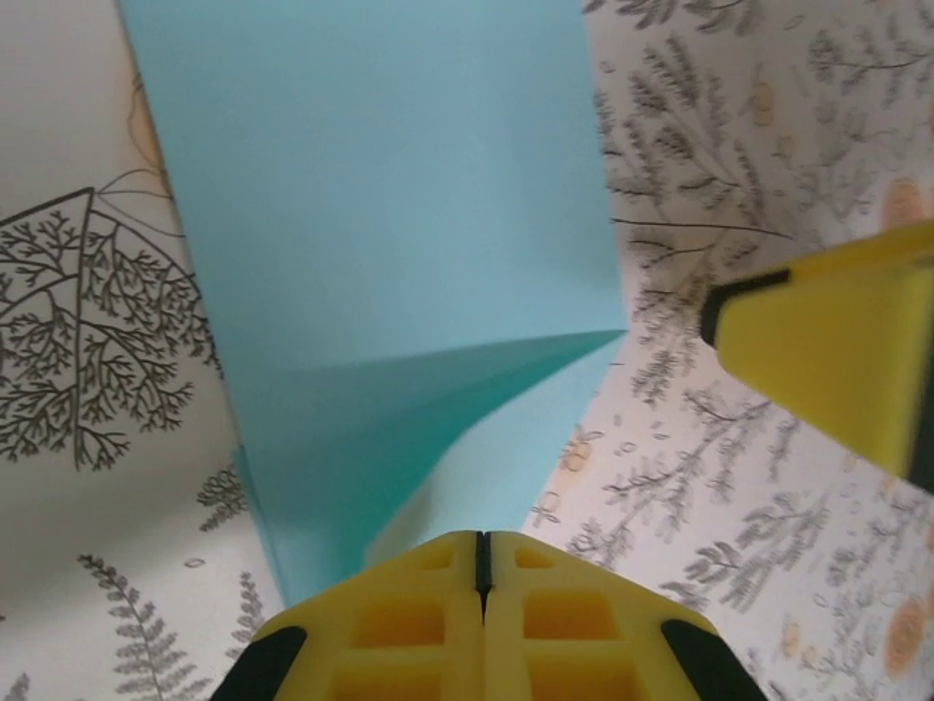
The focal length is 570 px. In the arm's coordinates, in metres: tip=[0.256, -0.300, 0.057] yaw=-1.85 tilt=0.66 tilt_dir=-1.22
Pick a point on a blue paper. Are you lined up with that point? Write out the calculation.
Blue paper: pixel (384, 164)
Spot straight below the gripper: (384, 492)
Gap right in the image ≈ 0.001 m
Gap up in the image ≈ 0.072 m
Image right, in the arm's axes = (cos(yaw), sin(yaw)) = (cos(-1.85), sin(-1.85)) = (-0.276, -0.961)
Image up, in the arm's axes = (-sin(yaw), cos(yaw)) = (0.961, -0.276)
Move = gap right × image right + gap up × image up = 0.001 × (-0.276, -0.961) + 0.072 × (0.961, -0.276) = (0.069, -0.021) m
New position = tip + move = (0.256, -0.300) + (0.069, -0.021) = (0.325, -0.321) m
Length of the move = √(0.069² + (-0.021)²) = 0.072 m
Lined up (within 0.02 m)? 0.072 ≥ 0.02, so no
